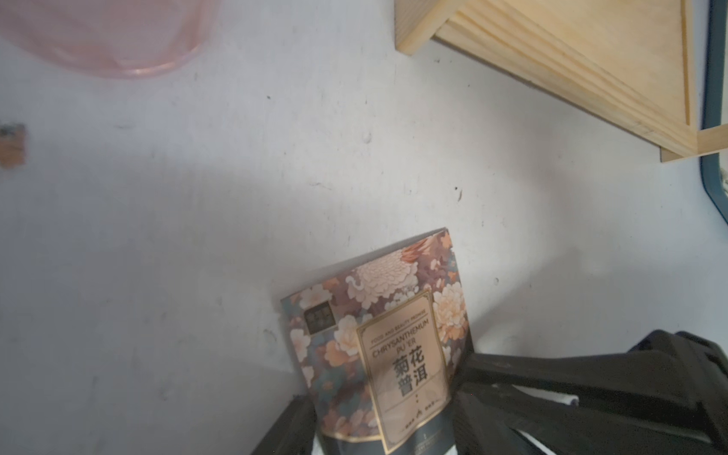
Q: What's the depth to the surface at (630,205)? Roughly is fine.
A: About 229 mm.
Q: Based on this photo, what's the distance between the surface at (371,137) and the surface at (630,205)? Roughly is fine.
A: About 241 mm.
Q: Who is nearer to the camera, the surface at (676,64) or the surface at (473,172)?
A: The surface at (473,172).
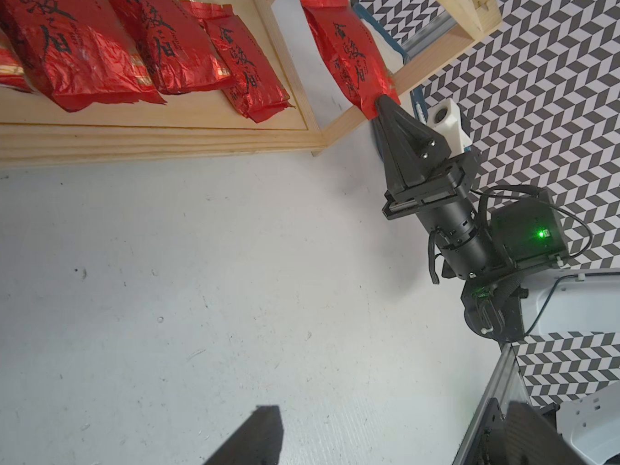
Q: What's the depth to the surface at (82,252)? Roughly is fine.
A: About 221 mm.
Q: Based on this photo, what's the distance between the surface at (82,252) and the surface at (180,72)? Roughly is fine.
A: About 129 mm.
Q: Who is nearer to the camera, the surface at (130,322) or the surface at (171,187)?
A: The surface at (130,322).
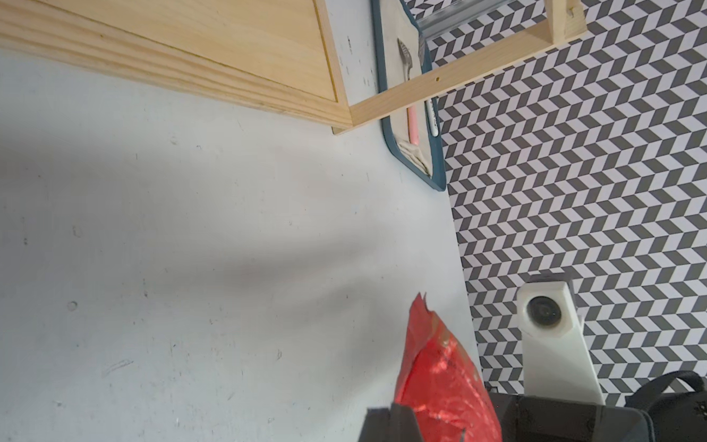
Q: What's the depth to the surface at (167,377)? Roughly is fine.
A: About 189 mm.
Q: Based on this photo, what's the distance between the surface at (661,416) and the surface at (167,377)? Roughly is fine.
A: About 332 mm.
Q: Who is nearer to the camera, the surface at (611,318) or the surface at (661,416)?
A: The surface at (661,416).
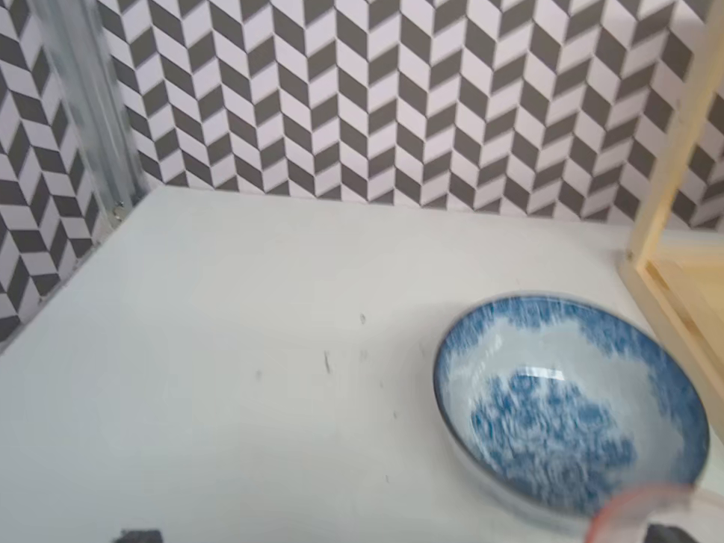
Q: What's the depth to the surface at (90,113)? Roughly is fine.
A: About 450 mm.
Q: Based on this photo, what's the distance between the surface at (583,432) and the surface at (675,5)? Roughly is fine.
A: About 312 mm.
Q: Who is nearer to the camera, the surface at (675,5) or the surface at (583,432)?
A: The surface at (583,432).
